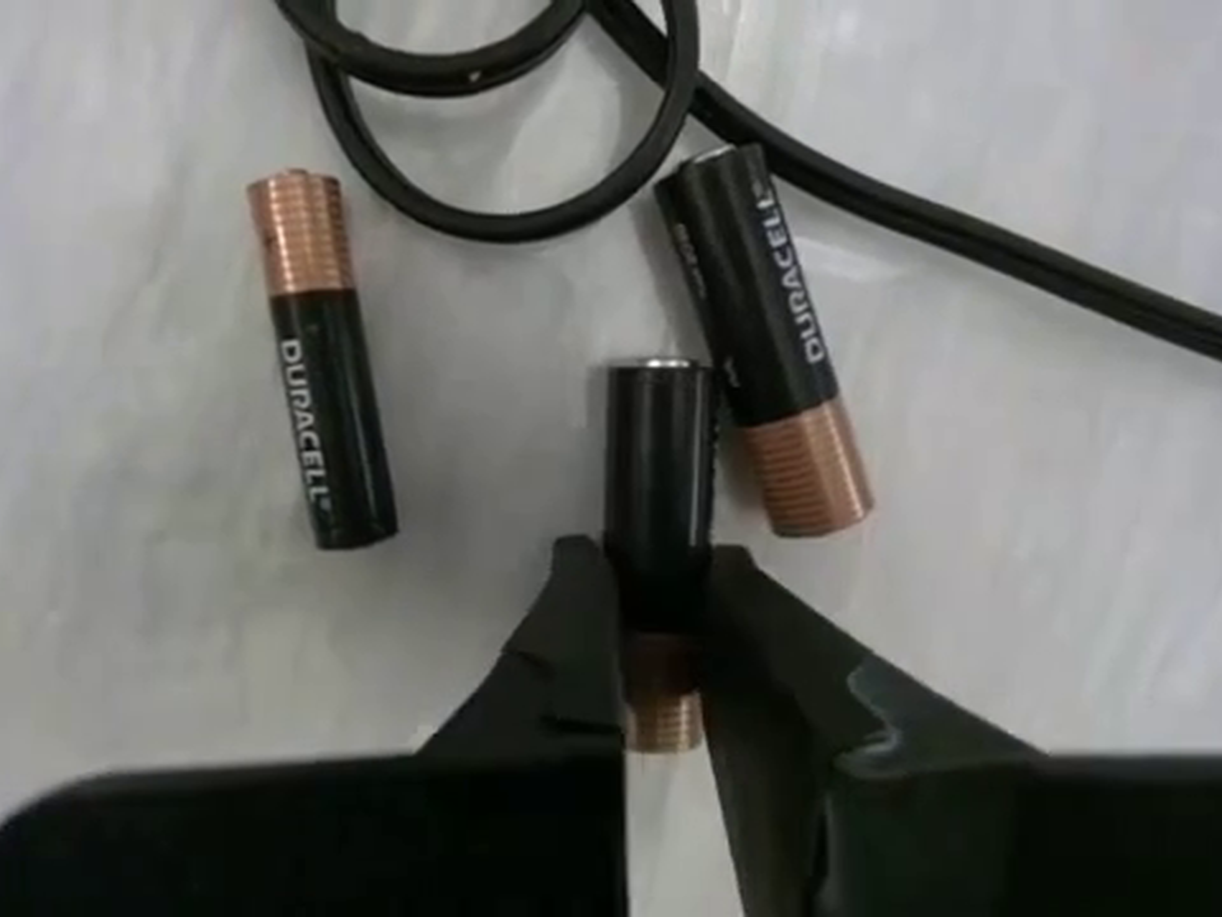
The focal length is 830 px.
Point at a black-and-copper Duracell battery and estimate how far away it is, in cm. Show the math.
Position in the image: (299, 215)
Opposite edges: (290, 171), (360, 546)
Apparent size = √((360 − 290)² + (546 − 171)²) = 381 px
Physical size ≈ 4.4 cm
Distance = focal length × physical size ÷ apparent size = 830 × 4.4 ÷ 381 = 9.6 cm
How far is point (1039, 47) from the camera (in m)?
0.114
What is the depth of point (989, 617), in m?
0.124
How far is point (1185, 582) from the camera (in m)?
0.129
